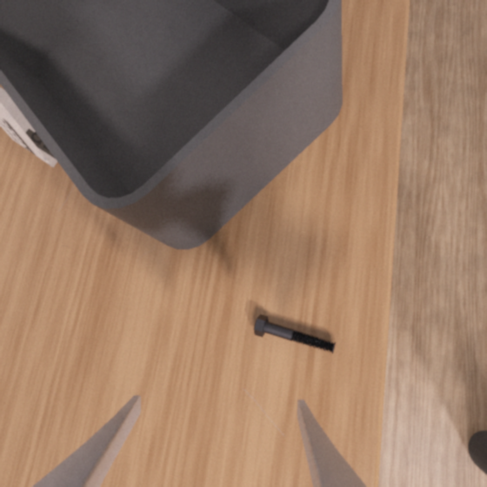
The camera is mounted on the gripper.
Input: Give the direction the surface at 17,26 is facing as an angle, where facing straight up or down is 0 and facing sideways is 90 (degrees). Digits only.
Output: 90
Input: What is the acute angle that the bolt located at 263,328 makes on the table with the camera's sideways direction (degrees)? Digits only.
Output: 17
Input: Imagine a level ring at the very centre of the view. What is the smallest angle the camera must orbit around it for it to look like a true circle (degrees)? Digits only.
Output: 22
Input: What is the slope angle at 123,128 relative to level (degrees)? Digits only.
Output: 0
